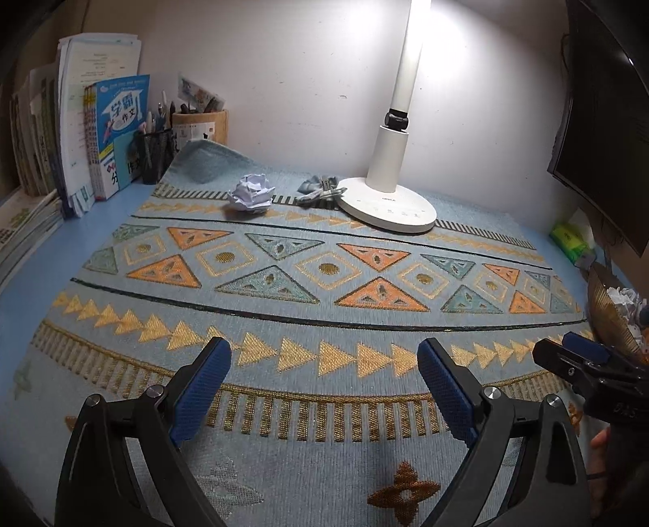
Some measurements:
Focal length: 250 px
What's the distance to the spot at pixel (179,89) from the camera position? In meters, please.
~0.280 m
which of the spot at pixel (205,100) and the spot at pixel (321,145) does the camera see from farther away
the spot at pixel (321,145)
From the camera, how far is the spot at pixel (235,448)? In meters, please.
~0.104 m
Need the farther of the spot at pixel (203,407) and the spot at pixel (123,362) from the camera.
the spot at pixel (123,362)
What's the range from the camera to the spot at pixel (391,199)? In meters, please.
~0.344 m
What's the length of the vector from the spot at pixel (391,199) to the spot at pixel (123,362)? In meters, please.
~0.365 m
